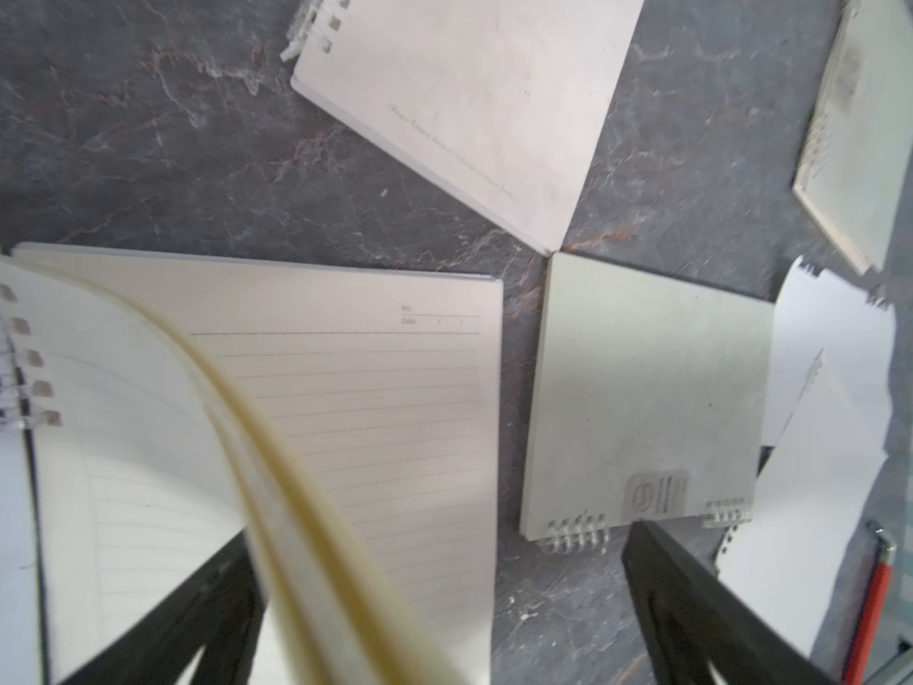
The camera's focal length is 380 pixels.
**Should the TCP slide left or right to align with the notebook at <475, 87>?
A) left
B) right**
B)

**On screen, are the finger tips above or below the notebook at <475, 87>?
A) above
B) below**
B)

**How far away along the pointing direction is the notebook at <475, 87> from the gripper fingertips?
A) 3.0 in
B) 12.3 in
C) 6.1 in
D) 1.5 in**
C)

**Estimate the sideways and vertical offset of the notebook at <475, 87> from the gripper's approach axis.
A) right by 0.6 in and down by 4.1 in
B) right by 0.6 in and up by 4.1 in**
B)

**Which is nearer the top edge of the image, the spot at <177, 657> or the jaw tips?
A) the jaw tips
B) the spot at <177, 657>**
A)

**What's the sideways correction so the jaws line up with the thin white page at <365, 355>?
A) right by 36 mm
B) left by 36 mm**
B)

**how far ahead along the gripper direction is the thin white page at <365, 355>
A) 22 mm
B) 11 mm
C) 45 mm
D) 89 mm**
D)

